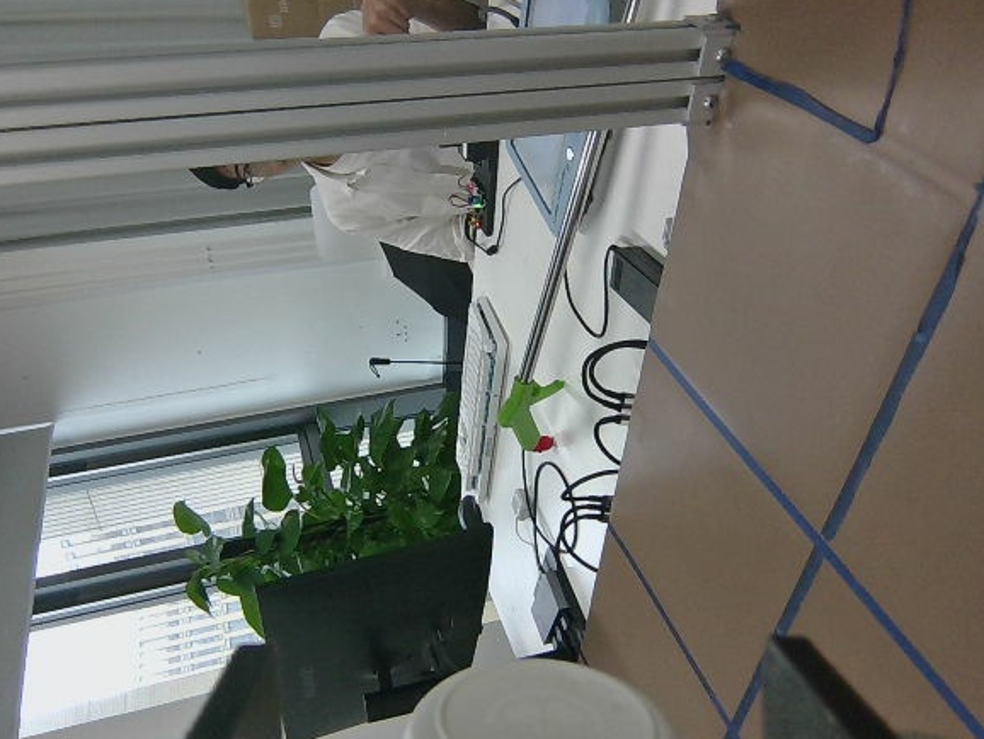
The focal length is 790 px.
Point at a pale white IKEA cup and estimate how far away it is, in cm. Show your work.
Location: (520, 719)
Endpoints: (411, 719), (664, 719)
Span in pixels = 664 - 411 = 253 px
Actual span ≈ 5.2 cm
Distance = focal length × actual span / span in pixels = 790 × 5.2 / 253 = 16.2 cm
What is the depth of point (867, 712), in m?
0.116
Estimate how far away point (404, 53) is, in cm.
45.6
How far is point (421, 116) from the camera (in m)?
0.477
